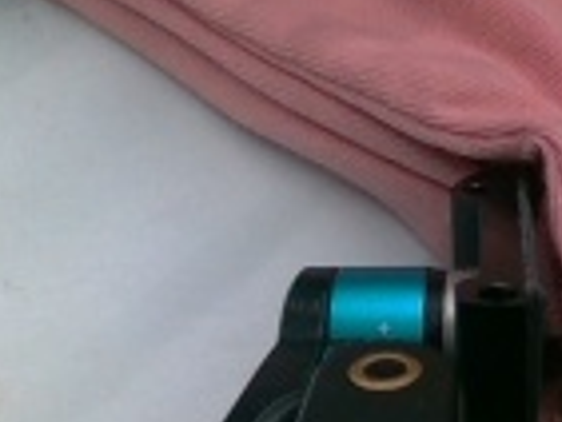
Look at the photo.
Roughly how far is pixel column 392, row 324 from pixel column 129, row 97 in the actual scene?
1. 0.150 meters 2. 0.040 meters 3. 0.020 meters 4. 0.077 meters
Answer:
4. 0.077 meters
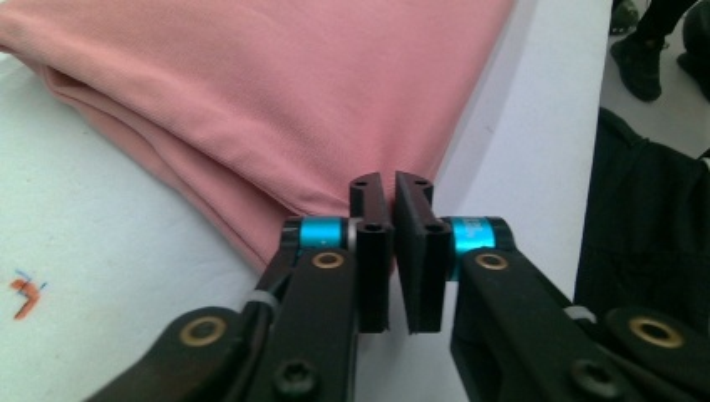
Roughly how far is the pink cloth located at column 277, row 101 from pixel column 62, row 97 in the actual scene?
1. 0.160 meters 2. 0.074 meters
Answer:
2. 0.074 meters
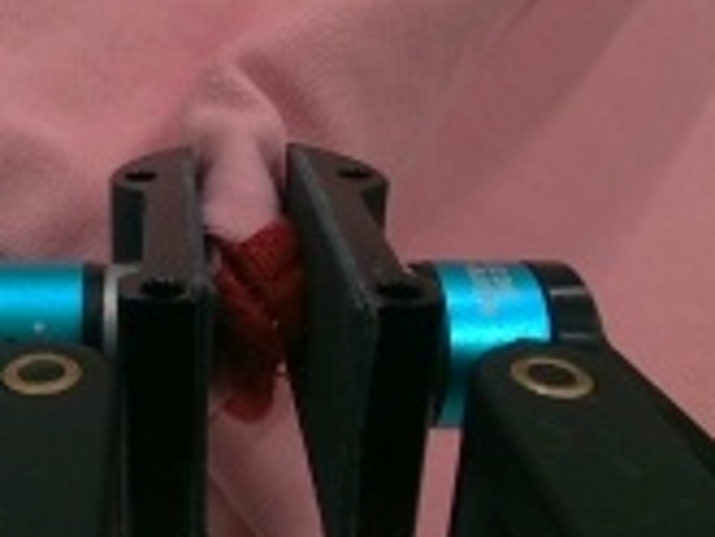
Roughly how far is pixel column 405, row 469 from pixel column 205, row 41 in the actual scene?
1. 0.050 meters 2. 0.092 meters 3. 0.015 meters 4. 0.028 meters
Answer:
2. 0.092 meters
